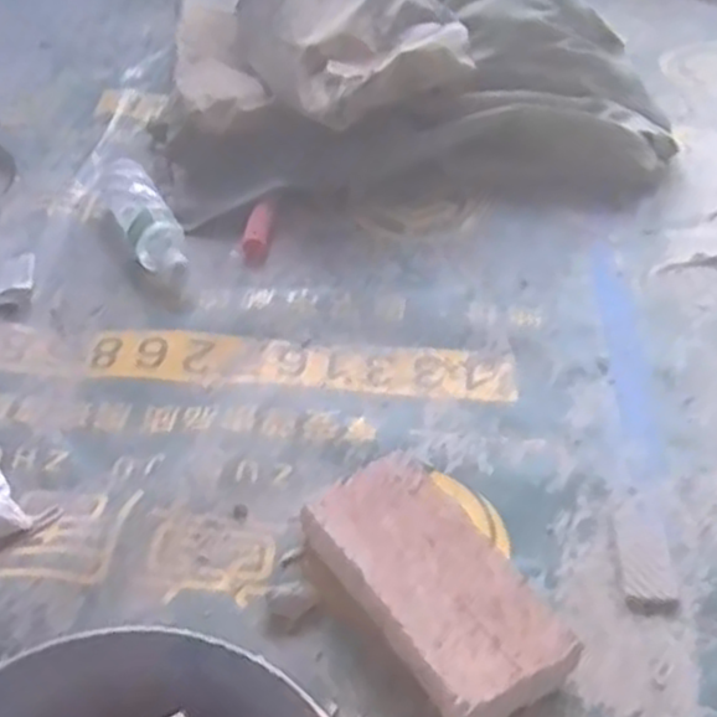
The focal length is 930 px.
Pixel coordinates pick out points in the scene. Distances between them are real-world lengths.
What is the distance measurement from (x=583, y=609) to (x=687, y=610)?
0.262ft

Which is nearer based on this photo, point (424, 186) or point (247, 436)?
point (247, 436)

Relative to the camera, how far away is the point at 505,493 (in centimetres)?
81.6

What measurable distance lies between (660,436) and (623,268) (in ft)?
0.771

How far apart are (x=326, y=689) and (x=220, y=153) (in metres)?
0.640

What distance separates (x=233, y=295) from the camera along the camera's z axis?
0.995 metres

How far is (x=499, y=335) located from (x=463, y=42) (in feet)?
1.224

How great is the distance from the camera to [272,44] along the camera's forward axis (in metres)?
1.107

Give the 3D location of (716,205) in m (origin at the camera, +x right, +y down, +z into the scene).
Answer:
(0.417, -0.179, 1.102)

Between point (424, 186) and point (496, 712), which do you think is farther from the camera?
point (424, 186)

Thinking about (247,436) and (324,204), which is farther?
(324,204)

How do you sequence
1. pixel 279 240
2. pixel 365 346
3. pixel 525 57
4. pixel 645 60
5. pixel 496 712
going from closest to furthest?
pixel 496 712
pixel 365 346
pixel 279 240
pixel 525 57
pixel 645 60

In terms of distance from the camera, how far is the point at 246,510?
2.621 ft

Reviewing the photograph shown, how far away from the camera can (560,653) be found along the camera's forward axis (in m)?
0.656

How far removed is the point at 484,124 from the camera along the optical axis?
111.2 cm

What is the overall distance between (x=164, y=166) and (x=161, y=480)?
0.478 metres

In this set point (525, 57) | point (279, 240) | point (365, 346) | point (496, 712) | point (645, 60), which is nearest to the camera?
point (496, 712)

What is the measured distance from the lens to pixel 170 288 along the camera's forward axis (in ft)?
3.244

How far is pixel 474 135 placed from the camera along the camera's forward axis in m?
1.108

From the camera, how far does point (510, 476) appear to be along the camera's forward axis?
827 millimetres

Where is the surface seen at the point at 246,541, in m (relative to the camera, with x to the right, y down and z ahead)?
(-0.095, 0.154, 0.779)

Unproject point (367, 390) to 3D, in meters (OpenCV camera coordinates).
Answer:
(0.009, 0.031, 0.902)

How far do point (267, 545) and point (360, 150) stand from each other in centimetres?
49.4
